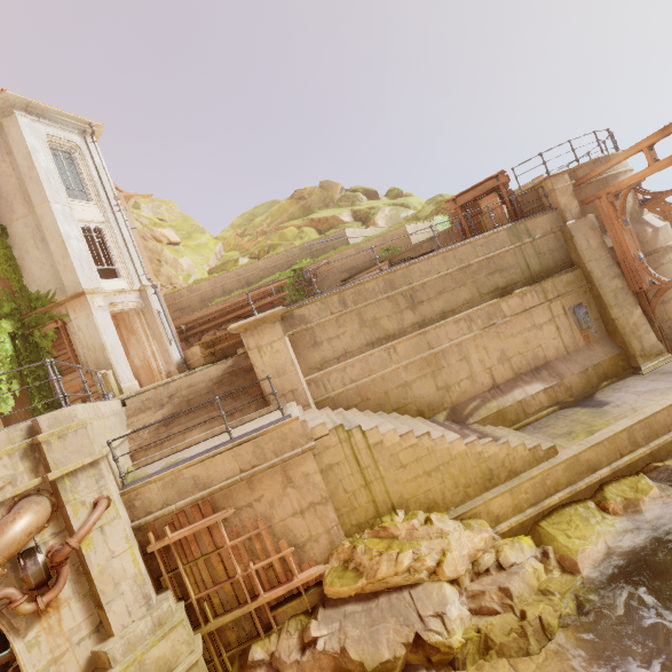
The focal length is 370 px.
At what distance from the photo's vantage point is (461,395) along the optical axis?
11391 mm

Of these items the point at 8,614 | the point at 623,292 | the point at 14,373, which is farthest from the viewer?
the point at 14,373

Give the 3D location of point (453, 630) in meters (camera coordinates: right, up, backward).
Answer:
(2.10, -5.21, -6.68)

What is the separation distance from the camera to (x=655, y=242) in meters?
12.3

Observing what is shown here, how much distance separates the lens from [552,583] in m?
7.35

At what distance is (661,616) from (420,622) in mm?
4234

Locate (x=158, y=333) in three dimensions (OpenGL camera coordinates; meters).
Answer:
(-8.26, 0.14, -17.13)

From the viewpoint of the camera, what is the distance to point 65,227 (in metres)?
15.0

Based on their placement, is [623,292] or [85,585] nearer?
[85,585]

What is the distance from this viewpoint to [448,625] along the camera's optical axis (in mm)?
6718

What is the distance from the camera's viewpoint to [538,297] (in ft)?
39.1

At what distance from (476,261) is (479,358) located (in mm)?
3134

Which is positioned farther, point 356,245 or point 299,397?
point 356,245

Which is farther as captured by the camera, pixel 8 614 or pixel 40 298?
pixel 40 298

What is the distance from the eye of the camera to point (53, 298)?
592 inches

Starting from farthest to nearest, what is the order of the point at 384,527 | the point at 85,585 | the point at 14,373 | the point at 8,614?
the point at 14,373 > the point at 384,527 > the point at 85,585 > the point at 8,614

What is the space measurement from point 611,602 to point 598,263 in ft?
31.2

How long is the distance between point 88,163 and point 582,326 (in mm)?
21697

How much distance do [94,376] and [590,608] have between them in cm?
1626

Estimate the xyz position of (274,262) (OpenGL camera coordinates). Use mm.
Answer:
(-3431, 4099, -20226)

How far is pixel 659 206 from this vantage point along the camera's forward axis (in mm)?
12583

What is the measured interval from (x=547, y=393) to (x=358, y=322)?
6260mm

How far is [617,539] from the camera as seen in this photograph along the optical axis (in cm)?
788
